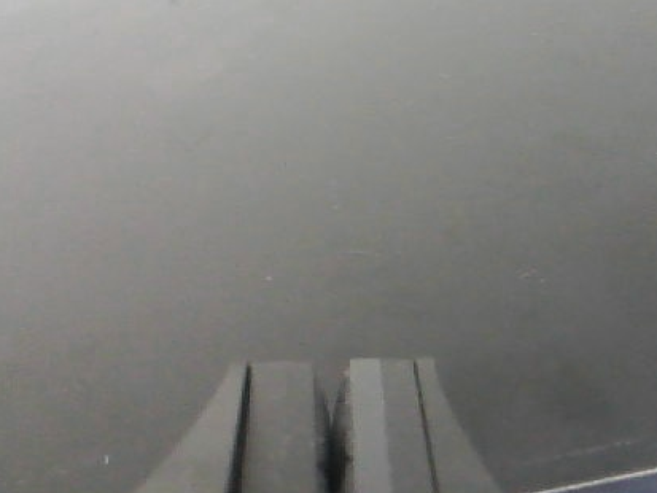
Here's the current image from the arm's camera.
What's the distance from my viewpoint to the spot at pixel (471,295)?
roughly 11.6in

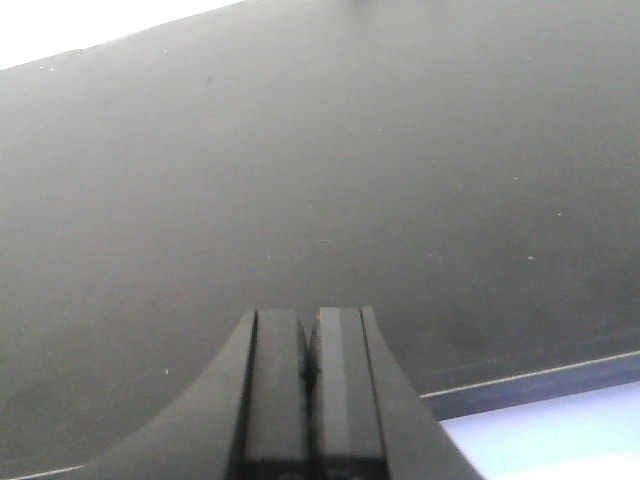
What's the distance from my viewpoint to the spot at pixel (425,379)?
roughly 9.5in

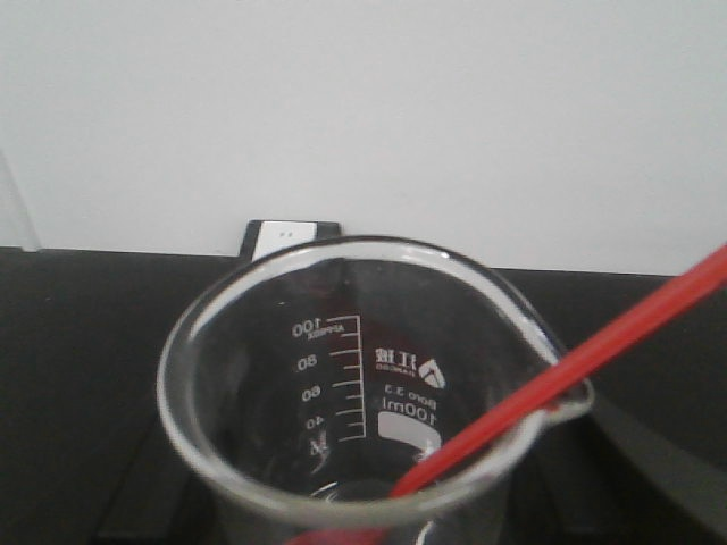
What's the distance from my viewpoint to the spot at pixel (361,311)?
roughly 4.9in

